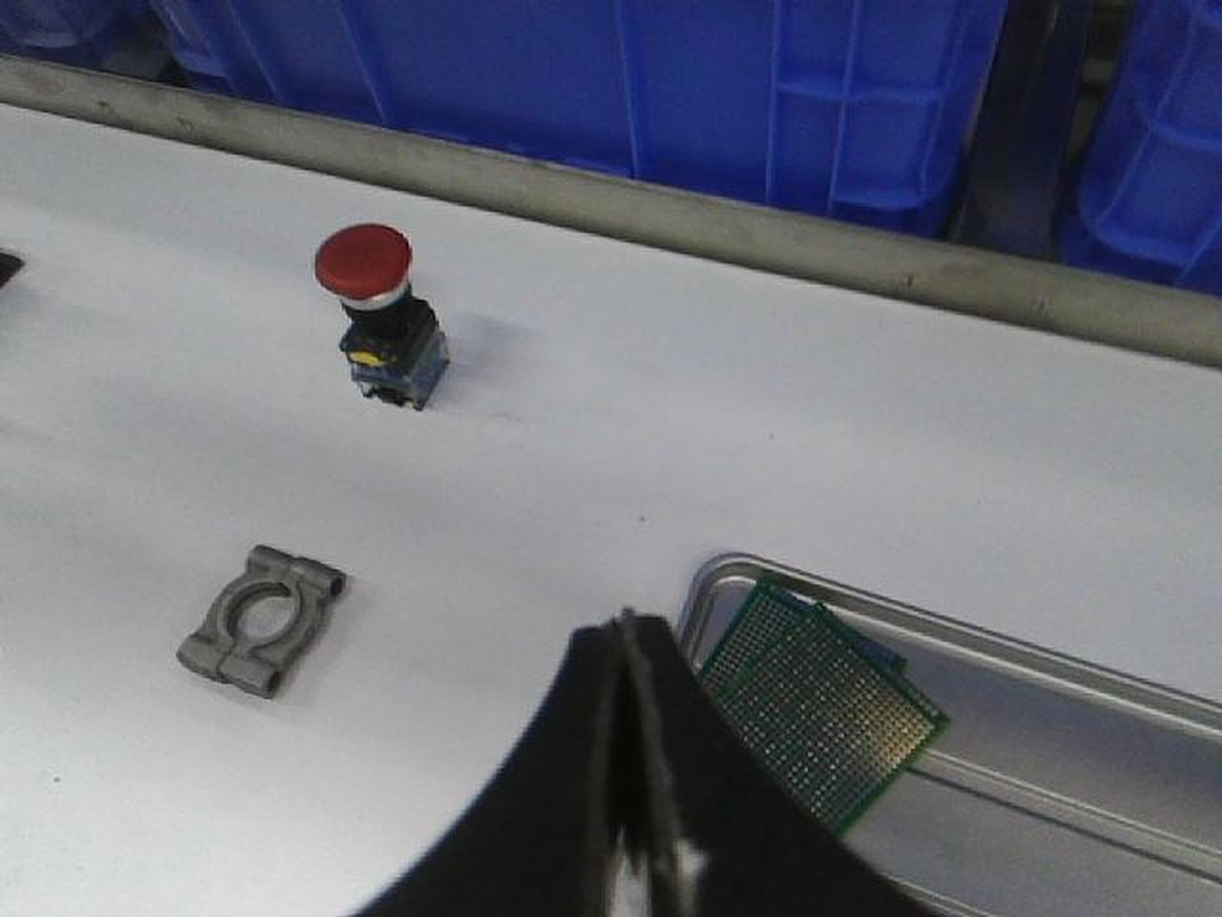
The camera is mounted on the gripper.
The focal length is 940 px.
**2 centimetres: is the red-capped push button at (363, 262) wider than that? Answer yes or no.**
Yes

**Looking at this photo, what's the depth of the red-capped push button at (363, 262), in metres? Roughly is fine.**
0.37 metres

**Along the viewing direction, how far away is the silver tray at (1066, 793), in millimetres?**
307 millimetres

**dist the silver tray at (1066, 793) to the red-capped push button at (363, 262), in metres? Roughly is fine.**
0.31 metres

